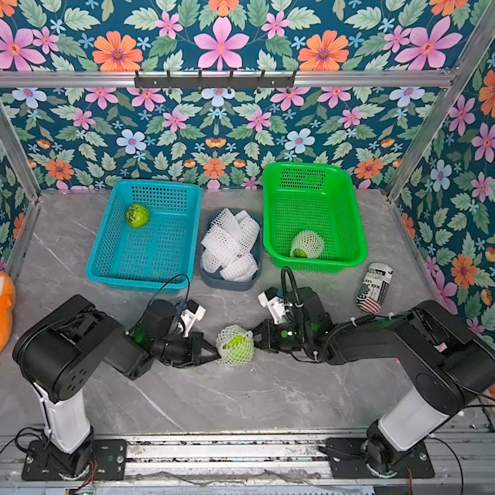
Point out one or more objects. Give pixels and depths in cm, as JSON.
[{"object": "white foam net sleeve", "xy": [313, 244], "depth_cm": 99.9}, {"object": "black hook rail", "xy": [140, 82], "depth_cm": 92.3}, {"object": "green plastic basket", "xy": [312, 221], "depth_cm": 113.7}, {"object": "green custard apple back", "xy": [138, 217], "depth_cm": 108.9}, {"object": "patterned black white can", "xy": [376, 276], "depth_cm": 99.0}, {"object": "white foam net back", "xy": [228, 242], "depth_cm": 102.8}]
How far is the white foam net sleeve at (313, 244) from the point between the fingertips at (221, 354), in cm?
37.7
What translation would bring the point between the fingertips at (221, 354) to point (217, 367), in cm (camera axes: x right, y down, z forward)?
-0.9, 2.8, -0.5
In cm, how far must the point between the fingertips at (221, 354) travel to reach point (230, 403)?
10.5
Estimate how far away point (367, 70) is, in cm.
94.6
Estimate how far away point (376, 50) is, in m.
0.908
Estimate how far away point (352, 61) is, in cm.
92.8
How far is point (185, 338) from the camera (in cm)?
83.5
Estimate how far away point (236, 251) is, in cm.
102.7
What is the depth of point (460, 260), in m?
0.970
